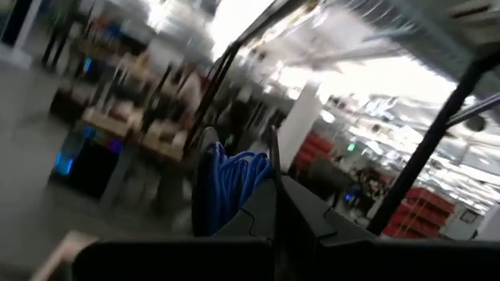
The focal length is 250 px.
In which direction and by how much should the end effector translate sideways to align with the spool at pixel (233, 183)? Roughly 0.018 m left.
